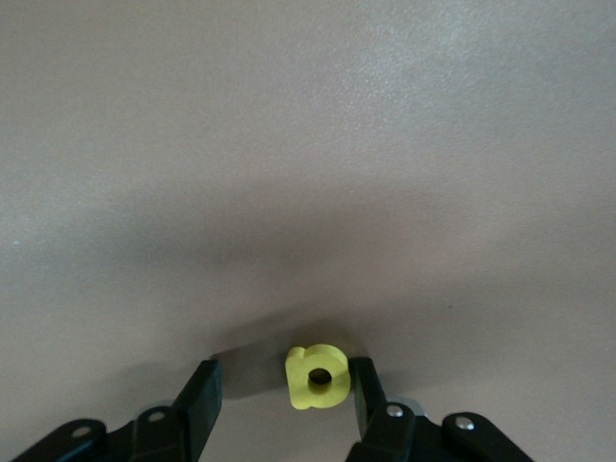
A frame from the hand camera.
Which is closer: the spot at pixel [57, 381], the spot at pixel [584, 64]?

the spot at pixel [584, 64]

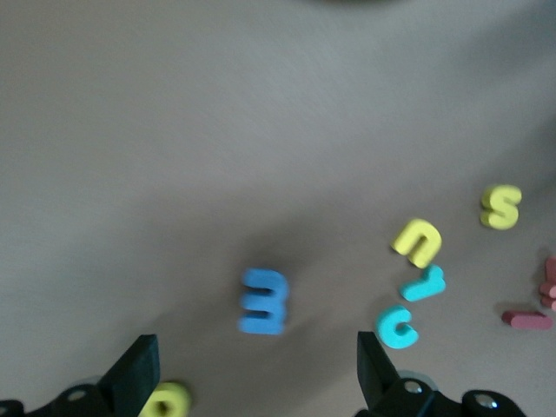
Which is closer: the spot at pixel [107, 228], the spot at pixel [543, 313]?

the spot at pixel [107, 228]

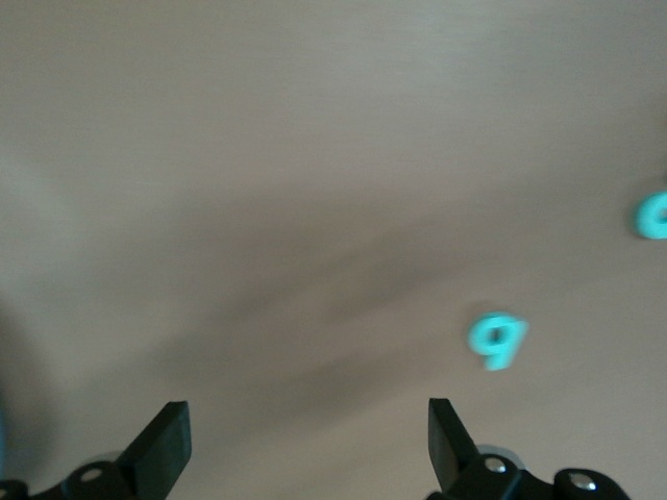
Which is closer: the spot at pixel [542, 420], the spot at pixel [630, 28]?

the spot at pixel [630, 28]

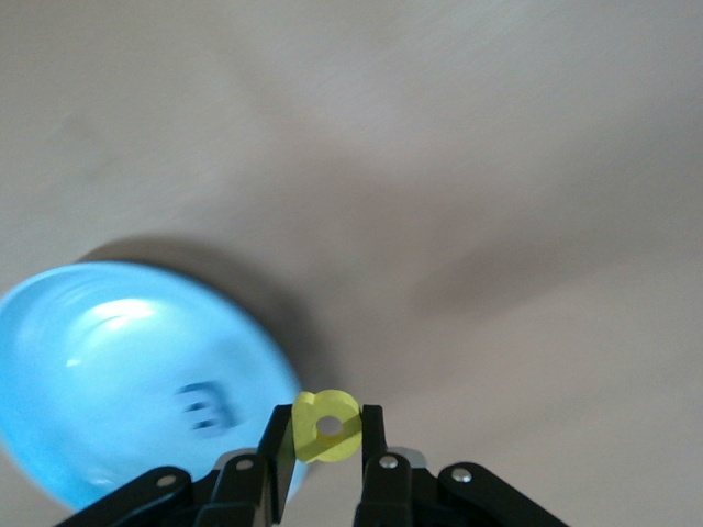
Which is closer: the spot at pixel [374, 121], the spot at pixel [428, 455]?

the spot at pixel [374, 121]

